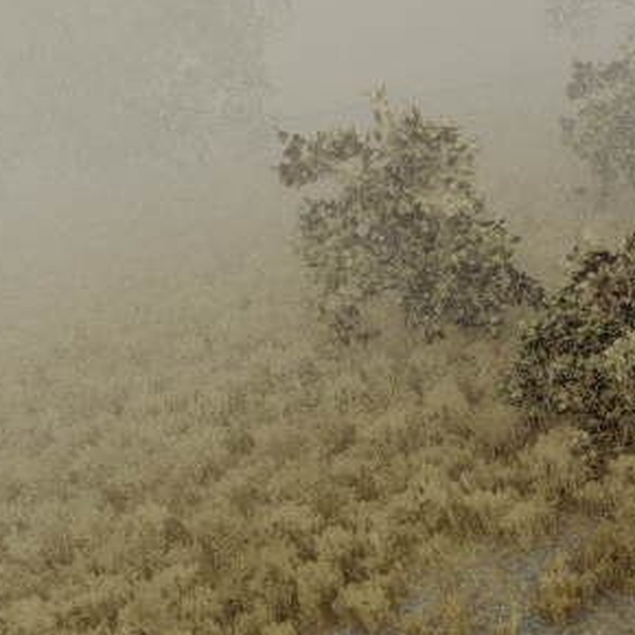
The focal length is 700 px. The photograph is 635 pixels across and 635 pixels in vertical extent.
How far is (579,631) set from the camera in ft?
17.5

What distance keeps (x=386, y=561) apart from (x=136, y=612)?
2525 mm

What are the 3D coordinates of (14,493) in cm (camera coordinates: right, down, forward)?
(-401, 246, 993)

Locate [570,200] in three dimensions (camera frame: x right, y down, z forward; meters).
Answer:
(6.77, -3.03, 18.45)

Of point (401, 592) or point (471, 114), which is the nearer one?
point (401, 592)

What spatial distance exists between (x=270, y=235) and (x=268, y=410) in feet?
33.3

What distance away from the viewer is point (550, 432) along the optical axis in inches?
304

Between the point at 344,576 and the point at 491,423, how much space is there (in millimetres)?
2559

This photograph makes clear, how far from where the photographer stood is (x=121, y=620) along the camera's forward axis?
6808 mm

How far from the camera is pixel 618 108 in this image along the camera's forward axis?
1615 centimetres

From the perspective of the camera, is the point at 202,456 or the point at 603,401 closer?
the point at 603,401

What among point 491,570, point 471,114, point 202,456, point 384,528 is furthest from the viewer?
point 471,114

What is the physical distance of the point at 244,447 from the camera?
9954mm

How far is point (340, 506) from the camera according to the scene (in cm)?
787

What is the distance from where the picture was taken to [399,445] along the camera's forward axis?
351 inches

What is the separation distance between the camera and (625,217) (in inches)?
619

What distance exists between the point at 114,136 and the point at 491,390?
88.3 ft

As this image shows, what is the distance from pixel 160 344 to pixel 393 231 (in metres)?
4.73

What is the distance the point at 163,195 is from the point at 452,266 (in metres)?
21.0

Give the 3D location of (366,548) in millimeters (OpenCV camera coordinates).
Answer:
(531, 2441, 7085)

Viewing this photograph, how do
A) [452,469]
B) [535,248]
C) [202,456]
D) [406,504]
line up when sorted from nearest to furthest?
[406,504] → [452,469] → [202,456] → [535,248]

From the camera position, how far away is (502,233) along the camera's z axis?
10286 mm

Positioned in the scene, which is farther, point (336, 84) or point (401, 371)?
point (336, 84)
